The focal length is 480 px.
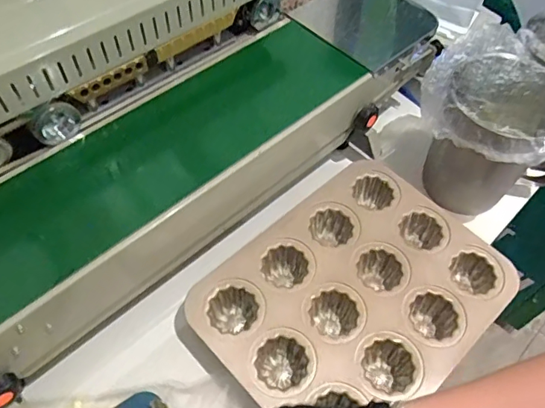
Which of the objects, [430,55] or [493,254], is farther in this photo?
[430,55]

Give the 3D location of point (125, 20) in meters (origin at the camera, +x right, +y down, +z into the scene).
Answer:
(-0.142, -0.179, 0.474)

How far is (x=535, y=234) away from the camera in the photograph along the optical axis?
3.345 ft

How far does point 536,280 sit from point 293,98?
32.20 inches

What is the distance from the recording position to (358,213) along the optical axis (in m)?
0.584

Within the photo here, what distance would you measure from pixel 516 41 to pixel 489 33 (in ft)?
0.118

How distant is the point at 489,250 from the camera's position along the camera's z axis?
554 mm

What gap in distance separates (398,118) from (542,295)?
69.2 cm

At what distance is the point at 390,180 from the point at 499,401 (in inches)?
12.58

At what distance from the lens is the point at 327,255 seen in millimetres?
554

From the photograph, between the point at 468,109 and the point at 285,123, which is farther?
the point at 285,123

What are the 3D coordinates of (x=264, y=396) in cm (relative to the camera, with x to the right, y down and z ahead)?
(-0.7, 18.9, 46.6)

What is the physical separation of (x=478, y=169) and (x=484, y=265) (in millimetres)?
125

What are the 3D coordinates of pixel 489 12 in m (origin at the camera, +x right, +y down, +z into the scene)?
(0.361, -0.317, 0.777)

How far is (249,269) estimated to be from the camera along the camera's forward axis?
0.545 meters

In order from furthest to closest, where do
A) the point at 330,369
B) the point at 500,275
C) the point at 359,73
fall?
the point at 359,73 > the point at 500,275 > the point at 330,369

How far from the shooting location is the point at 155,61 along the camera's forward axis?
0.567m

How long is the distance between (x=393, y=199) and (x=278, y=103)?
0.204 m

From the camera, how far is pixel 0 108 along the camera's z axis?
1.466 ft

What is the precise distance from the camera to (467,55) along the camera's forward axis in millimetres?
572

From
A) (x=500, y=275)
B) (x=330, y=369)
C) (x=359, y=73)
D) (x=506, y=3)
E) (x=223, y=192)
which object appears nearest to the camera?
(x=330, y=369)

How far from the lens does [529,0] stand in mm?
773

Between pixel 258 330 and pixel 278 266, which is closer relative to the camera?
pixel 258 330
